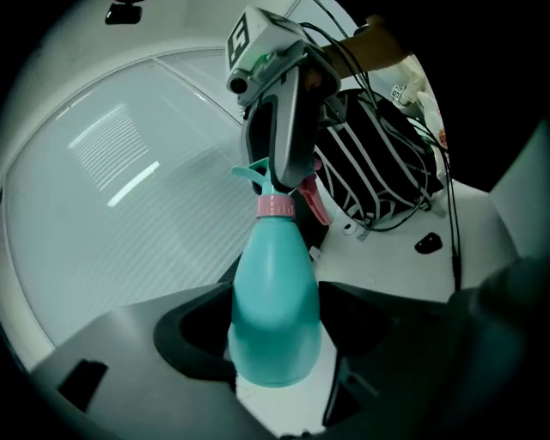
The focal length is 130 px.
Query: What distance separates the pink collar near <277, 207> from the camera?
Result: 0.086 meters
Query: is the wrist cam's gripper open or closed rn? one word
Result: Open
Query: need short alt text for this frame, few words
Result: Spray bottle between gripper jaws
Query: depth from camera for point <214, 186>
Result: 0.416 meters
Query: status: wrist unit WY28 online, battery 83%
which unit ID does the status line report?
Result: WY28
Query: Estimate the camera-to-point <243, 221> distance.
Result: 0.442 meters
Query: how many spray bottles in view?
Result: There is one spray bottle.
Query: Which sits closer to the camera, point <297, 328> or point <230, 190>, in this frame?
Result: point <297, 328>
